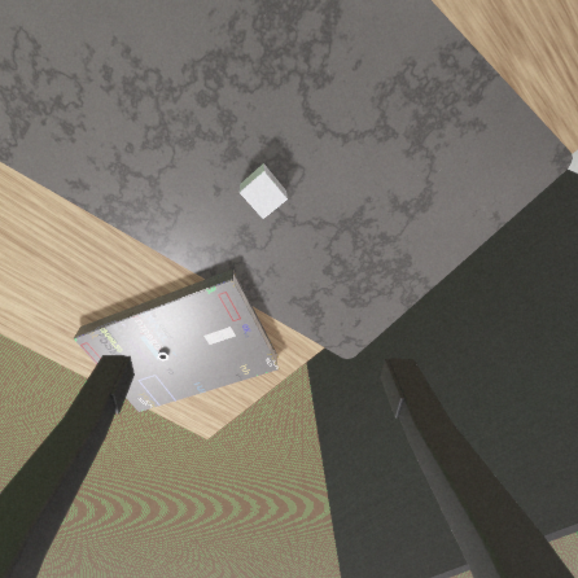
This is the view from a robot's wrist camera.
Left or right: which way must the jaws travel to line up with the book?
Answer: Left
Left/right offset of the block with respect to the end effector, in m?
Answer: Right by 0.005 metres
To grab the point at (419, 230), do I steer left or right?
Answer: Right
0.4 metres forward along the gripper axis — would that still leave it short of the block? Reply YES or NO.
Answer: NO
